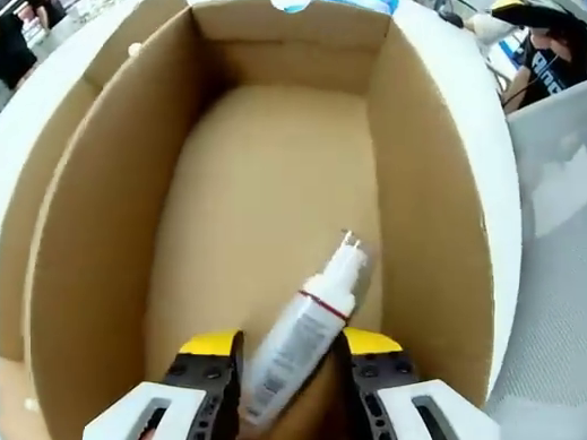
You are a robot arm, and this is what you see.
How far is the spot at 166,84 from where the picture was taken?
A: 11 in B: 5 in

B

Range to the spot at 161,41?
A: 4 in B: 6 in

A

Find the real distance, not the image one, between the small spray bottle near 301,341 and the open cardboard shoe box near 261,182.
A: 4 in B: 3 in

A

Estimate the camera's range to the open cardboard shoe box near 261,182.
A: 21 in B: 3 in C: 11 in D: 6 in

D

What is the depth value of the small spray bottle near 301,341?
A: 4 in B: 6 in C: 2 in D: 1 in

A

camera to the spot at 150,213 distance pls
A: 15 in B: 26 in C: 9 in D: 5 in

D

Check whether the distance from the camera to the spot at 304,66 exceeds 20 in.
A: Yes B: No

B

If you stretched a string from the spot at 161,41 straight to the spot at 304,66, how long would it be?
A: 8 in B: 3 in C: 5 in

C

